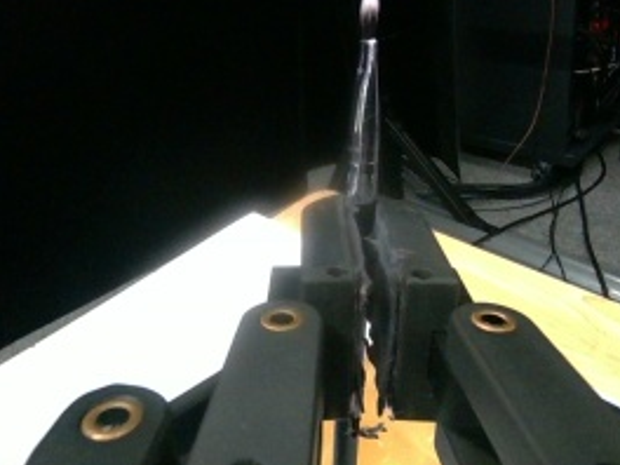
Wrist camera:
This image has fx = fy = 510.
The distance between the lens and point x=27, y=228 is 64.4 centimeters.
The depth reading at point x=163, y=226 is 78.4 centimeters.
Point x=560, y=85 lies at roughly 139.2 centimeters from the camera.
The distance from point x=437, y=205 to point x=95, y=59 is 118.3 centimeters.
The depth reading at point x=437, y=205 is 160.9 centimeters.
